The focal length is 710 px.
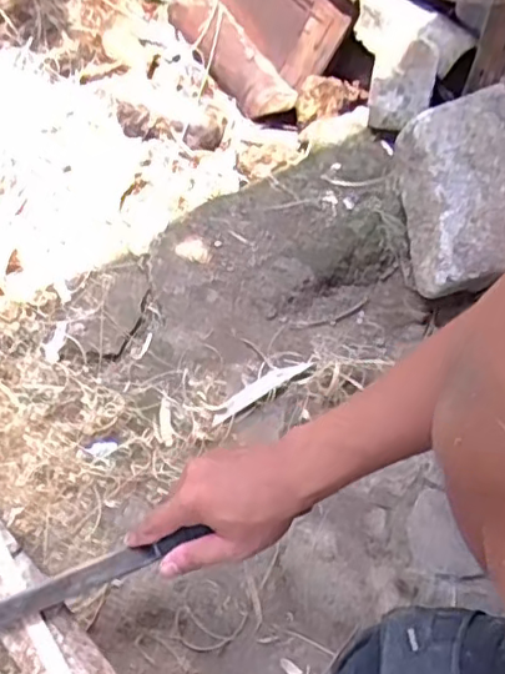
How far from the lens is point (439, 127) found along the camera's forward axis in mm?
811

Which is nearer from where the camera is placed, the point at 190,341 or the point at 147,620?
the point at 147,620

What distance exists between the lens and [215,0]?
1092mm

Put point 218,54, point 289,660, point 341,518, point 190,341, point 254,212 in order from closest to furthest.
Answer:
1. point 289,660
2. point 341,518
3. point 190,341
4. point 254,212
5. point 218,54

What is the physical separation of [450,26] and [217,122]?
0.313 meters

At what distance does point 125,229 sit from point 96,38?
0.372m

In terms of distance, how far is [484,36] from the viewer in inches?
34.78

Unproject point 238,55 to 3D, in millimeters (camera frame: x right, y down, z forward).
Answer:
(-22, -396, 1069)

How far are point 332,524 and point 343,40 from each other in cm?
64.0

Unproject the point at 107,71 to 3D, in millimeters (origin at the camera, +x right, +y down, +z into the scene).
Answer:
(-211, -380, 1072)

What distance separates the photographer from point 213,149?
994 millimetres

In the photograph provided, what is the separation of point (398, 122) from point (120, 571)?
2.208ft

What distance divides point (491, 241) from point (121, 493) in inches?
18.25

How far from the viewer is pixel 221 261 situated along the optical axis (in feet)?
2.836

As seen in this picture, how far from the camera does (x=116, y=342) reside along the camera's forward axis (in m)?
0.797

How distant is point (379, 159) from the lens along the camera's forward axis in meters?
0.947

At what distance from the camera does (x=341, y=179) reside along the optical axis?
923 millimetres

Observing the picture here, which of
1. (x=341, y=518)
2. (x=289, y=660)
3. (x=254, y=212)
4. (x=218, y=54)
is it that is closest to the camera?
(x=289, y=660)

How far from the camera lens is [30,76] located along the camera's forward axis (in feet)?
3.464

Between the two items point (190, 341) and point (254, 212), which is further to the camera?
point (254, 212)

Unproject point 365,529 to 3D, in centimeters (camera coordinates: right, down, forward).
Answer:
(11.0, 18.7, 68.5)

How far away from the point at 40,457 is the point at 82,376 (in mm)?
114

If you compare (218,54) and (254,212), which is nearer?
(254,212)
